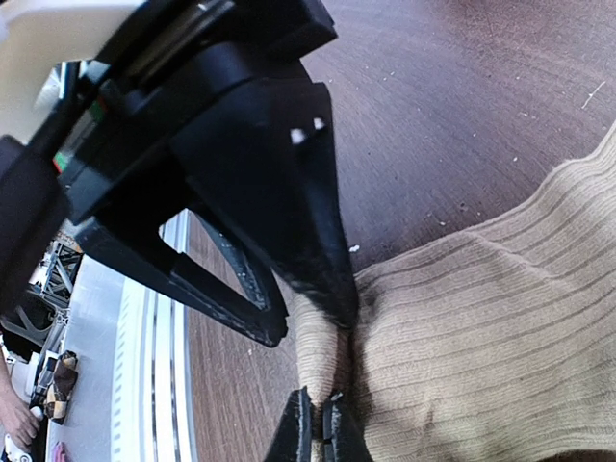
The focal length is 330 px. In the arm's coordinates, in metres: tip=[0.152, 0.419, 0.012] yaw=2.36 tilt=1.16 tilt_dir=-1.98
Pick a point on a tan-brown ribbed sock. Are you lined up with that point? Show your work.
Tan-brown ribbed sock: pixel (482, 356)
Spot straight below the gripper: (337, 404)
Gap right in the picture ≈ 0.050 m
Gap up in the picture ≈ 0.006 m
Picture right, in the arm's axes = (cos(yaw), sin(yaw)) = (cos(2.36), sin(2.36)) = (-0.710, 0.704)
Picture up, in the arm's axes = (-sin(yaw), cos(yaw)) = (-0.704, -0.710)
Move = gap right × picture right + gap up × picture up = 0.050 × (-0.710, 0.704) + 0.006 × (-0.704, -0.710) = (-0.040, 0.031) m
New position = tip + move = (0.152, 0.419) + (-0.040, 0.031) = (0.112, 0.450) m
Distance to move = √((-0.040)² + 0.031²) = 0.051 m
Lined up (within 0.02 m)? 0.051 ≥ 0.02, so no
